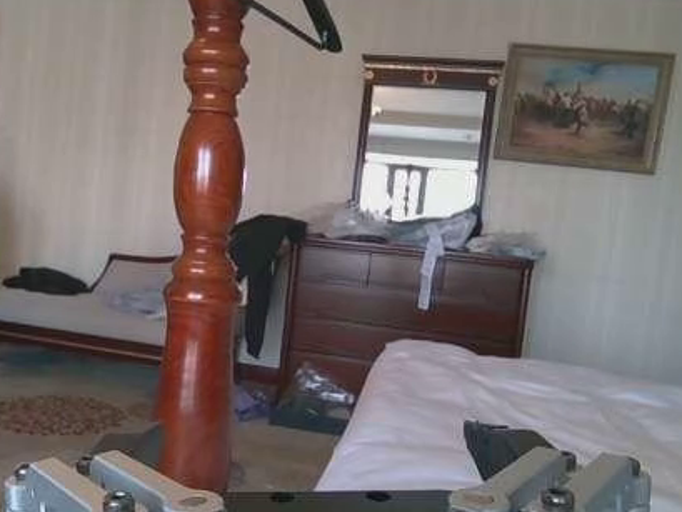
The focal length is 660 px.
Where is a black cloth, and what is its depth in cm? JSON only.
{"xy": [35, 279], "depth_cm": 392.4}
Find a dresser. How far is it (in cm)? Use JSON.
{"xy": [354, 291], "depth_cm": 328.1}
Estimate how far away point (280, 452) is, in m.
2.693
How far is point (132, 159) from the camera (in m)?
4.017
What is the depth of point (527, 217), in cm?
354.6
